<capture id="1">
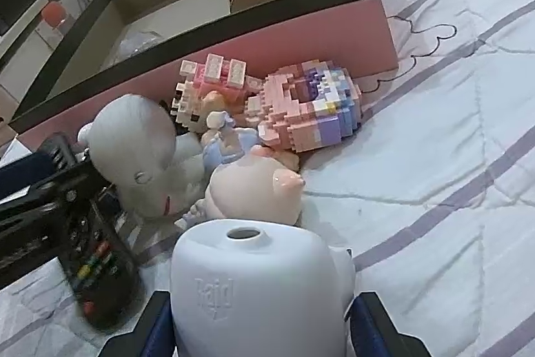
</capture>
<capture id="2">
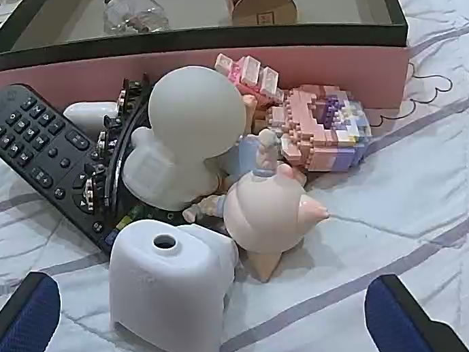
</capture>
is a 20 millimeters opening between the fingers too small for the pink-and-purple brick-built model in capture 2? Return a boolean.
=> true
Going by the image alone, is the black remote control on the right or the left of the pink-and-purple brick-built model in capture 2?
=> left
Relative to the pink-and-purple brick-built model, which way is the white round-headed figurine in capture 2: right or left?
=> left
